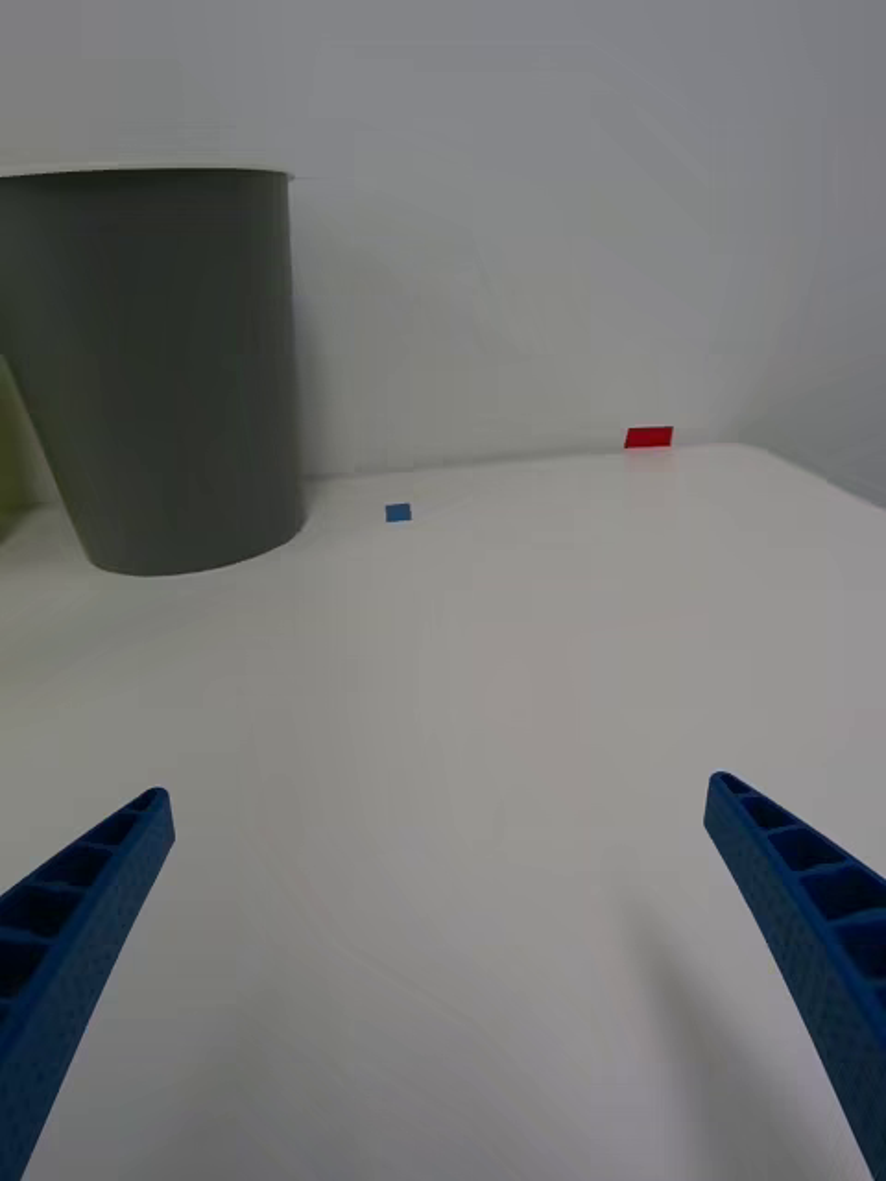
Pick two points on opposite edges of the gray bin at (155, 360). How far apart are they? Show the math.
True size: about 23.0 cm
Edges: (139, 170), (160, 575)
Size in pixels = sqrt((160 - 139)^2 + (575 - 170)^2) = 406 px
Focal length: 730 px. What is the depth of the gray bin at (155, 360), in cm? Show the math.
Depth = focal length * true size / size in pixels = 730 * 23.0 / 406 = 41.4 cm
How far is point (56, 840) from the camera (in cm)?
26.1
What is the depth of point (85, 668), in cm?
36.8
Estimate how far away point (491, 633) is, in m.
0.378
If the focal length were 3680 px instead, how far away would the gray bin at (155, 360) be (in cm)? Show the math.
Depth = focal length * true size / size in pixels = 3680 * 23.0 / 406 = 208.5 cm
